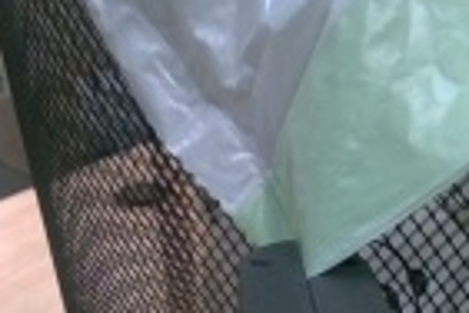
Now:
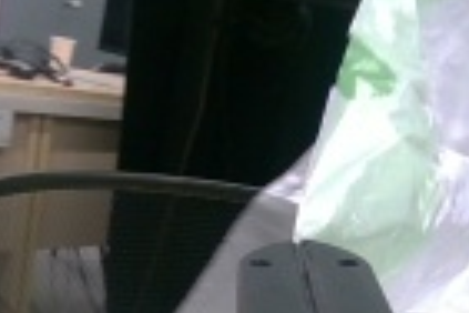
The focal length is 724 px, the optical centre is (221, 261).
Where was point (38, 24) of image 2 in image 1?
out of view
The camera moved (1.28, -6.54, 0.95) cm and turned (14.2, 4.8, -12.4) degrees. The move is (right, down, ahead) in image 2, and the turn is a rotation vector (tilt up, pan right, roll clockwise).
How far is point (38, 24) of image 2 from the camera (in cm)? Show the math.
Same point in image 1: out of view, so can't triangulate
Depth by eye ≈ 432.3 cm
